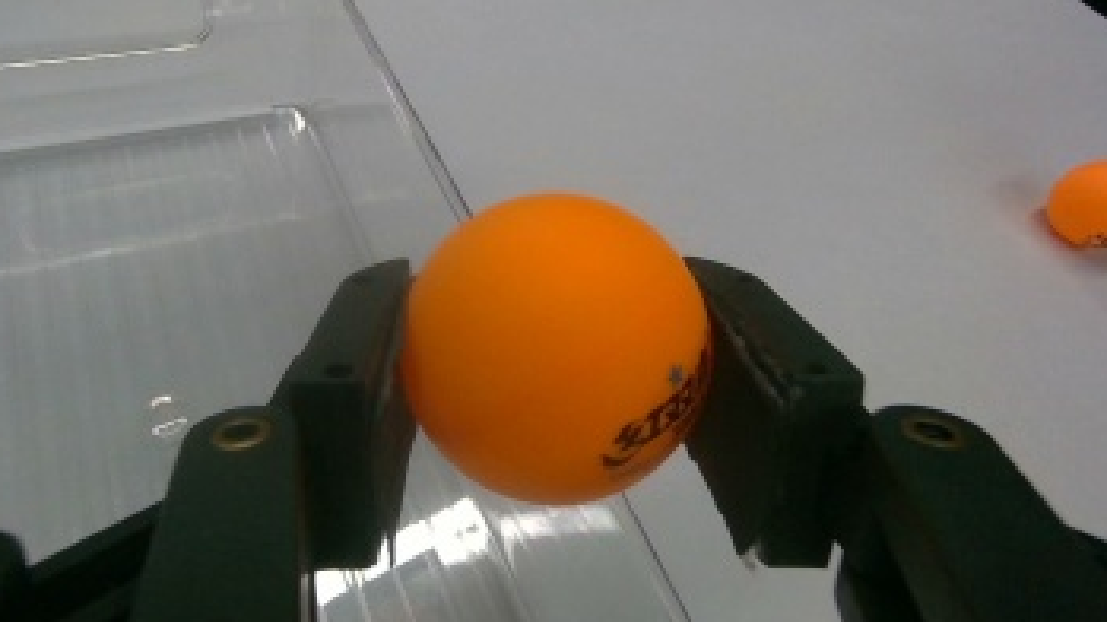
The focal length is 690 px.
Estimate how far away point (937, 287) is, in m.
0.29
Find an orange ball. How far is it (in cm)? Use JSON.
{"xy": [1099, 211], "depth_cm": 30.1}
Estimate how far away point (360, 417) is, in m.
0.07
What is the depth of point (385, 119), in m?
0.20
